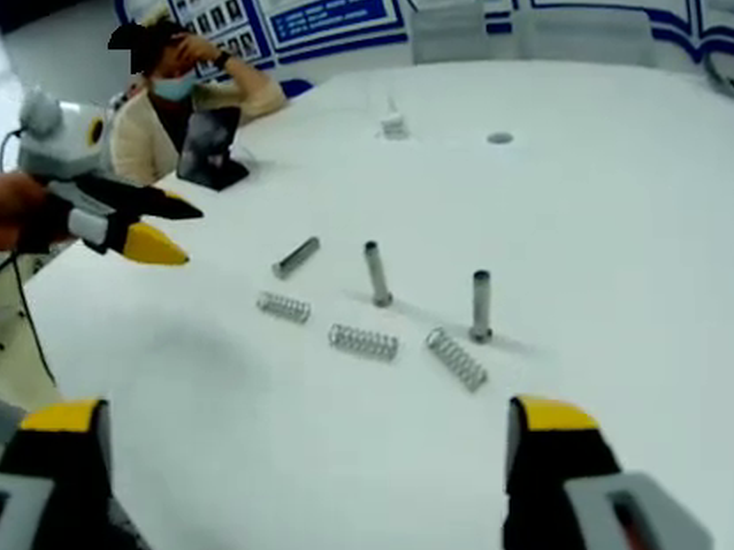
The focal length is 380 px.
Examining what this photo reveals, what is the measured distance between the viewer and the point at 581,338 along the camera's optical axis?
0.751 feet

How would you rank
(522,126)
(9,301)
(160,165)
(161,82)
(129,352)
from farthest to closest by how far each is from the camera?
(9,301) → (160,165) → (161,82) → (522,126) → (129,352)

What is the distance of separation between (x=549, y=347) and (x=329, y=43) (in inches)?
104.39

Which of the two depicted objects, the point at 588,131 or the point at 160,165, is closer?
the point at 588,131

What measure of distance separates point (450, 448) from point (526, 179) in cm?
31.3

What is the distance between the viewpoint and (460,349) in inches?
9.41

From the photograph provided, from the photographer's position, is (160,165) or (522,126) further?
(160,165)

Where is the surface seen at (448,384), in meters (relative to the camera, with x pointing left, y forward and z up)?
(-0.054, 0.233, -0.072)

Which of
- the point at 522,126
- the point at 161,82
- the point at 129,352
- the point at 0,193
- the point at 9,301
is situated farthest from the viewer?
the point at 9,301

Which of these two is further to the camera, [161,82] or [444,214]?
[161,82]

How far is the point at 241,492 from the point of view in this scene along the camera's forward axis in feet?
0.644

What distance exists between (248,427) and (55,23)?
5.006 m

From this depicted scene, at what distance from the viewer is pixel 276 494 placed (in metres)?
0.194

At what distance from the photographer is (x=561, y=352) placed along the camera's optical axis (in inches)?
8.91

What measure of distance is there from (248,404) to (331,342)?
7.8cm

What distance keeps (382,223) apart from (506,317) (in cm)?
17.9

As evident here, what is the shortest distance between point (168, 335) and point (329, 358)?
17.2 cm

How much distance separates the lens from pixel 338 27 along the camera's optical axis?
2127mm

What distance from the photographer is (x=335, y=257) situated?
365mm

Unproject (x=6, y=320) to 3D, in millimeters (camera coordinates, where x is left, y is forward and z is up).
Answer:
(2663, 1802, -470)

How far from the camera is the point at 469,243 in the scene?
13.24 inches

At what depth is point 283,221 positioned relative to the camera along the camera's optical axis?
0.445 meters

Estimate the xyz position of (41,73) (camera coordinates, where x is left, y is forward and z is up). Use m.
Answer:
(3.579, 2.476, 2.183)
